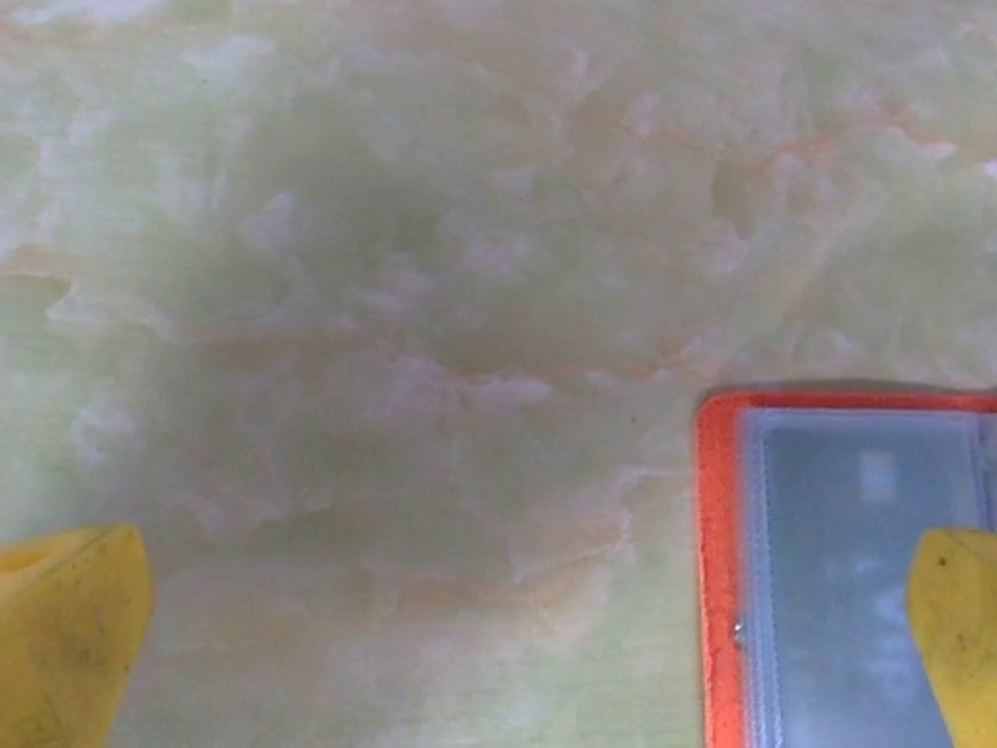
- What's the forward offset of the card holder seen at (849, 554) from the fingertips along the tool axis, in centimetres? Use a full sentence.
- Moving straight along its axis, the tool tip reaches the level of the card holder seen at (849, 554) after 4.9cm.
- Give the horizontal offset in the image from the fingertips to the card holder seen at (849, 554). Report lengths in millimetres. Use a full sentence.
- Taken left-right from the claw, the card holder seen at (849, 554) is located 71mm to the right.
